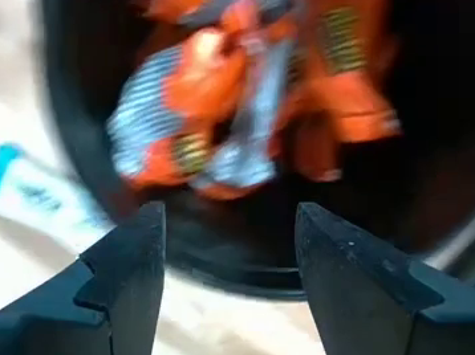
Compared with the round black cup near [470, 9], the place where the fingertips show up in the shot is lower.
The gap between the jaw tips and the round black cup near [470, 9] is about 11 centimetres.
